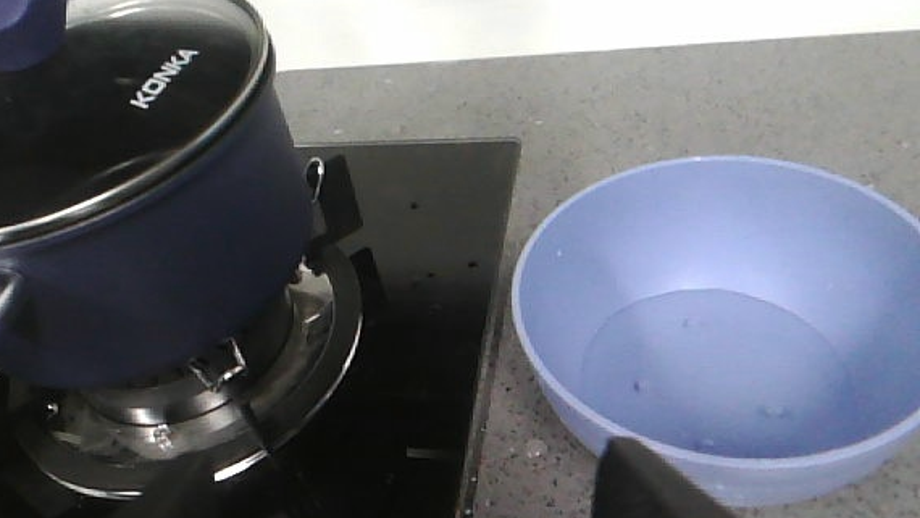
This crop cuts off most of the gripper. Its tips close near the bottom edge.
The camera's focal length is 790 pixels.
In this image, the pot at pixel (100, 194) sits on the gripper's left.
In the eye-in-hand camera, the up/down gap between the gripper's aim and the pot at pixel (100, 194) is 0.4 inches up.
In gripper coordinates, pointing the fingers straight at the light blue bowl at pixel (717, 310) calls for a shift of 5.5 inches right and 2.5 inches down.
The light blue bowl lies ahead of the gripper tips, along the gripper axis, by 8.9 inches.
